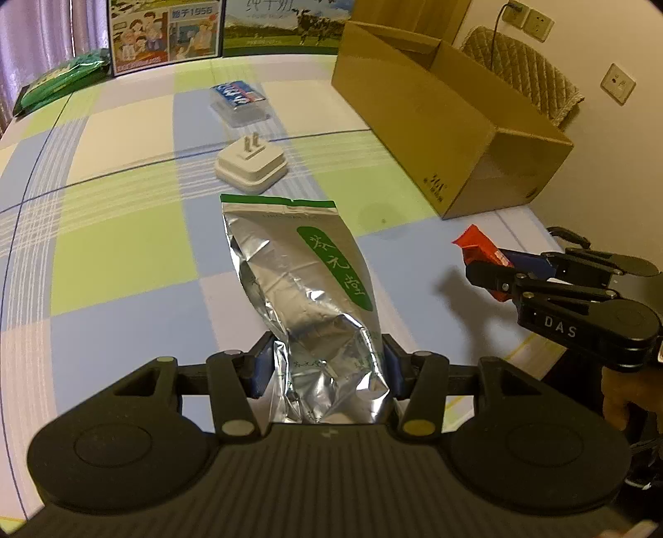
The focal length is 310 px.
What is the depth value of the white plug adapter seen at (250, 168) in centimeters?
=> 28.5 centimetres
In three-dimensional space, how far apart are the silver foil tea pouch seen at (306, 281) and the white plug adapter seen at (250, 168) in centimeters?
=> 19.2 centimetres
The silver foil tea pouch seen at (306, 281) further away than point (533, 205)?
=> no
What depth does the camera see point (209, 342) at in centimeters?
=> 20.9 centimetres
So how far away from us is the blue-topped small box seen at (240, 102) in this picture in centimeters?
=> 34.4 centimetres
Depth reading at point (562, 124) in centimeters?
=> 60.8 centimetres
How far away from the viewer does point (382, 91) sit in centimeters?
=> 36.3 centimetres
